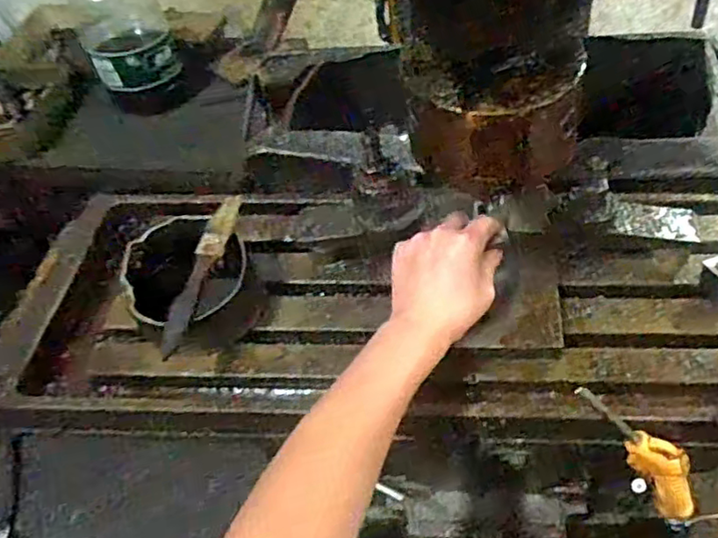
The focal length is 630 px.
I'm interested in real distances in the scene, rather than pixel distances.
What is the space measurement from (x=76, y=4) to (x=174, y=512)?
1638 millimetres

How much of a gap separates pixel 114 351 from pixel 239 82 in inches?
43.56

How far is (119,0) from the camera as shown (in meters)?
1.395

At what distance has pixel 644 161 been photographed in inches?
22.54

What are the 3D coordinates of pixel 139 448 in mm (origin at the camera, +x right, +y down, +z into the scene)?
(-177, 149, 560)

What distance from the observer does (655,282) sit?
52.9cm

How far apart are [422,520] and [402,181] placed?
323 millimetres

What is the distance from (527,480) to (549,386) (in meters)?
0.159

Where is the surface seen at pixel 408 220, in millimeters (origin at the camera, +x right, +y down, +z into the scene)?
(45, -42, 550)

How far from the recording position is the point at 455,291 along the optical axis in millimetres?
454

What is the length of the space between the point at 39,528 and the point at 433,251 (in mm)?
332

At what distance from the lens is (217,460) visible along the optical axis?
60.2cm

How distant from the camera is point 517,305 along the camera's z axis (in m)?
0.515

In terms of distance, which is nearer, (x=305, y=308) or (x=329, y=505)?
(x=329, y=505)

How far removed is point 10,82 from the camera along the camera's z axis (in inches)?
63.75

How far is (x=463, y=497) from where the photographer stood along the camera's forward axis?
61.7 cm

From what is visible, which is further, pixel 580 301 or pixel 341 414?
pixel 580 301

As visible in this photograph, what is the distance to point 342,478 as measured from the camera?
0.348m

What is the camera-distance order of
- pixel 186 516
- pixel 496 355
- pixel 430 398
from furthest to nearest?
1. pixel 430 398
2. pixel 186 516
3. pixel 496 355

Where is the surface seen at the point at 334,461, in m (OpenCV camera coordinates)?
(-0.011, 0.103, 0.348)

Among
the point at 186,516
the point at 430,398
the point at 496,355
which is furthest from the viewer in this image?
the point at 430,398

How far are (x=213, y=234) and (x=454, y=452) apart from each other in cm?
31.0

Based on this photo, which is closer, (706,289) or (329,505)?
(329,505)
